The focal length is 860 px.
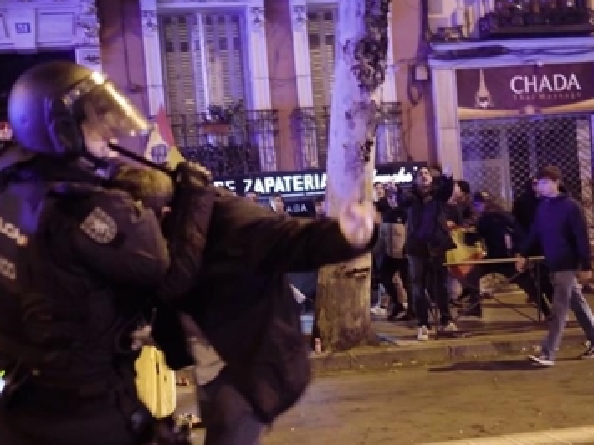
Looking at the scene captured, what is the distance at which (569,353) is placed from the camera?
8612 millimetres

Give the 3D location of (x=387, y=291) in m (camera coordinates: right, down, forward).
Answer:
(1.12, 0.87, 10.81)

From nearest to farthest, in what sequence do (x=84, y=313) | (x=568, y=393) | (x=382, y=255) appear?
(x=84, y=313)
(x=568, y=393)
(x=382, y=255)

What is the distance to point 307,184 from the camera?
12706 millimetres

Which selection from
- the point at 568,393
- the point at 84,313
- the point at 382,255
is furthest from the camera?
the point at 382,255

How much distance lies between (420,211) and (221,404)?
22.9ft

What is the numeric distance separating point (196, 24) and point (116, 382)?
11479 mm

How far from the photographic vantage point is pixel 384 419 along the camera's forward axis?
6.36 metres

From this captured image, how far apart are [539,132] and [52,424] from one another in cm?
1270

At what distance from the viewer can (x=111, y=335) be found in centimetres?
249

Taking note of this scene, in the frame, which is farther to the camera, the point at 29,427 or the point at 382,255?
the point at 382,255

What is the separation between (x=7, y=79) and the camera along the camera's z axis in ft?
41.5

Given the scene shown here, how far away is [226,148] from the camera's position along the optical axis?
13.1 m

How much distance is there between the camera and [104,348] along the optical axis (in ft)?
8.12

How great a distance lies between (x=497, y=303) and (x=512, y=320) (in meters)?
1.30

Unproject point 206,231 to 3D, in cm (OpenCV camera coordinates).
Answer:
(-28, 3, 266)

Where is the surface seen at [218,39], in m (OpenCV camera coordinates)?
(-1.22, -2.84, 13.46)

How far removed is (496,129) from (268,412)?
11.9 m

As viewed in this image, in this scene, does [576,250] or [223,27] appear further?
[223,27]

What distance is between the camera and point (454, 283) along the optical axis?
1033cm

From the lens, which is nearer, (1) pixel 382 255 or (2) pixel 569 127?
(1) pixel 382 255

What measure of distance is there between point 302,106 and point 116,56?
2.89m

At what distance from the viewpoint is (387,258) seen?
34.7 feet
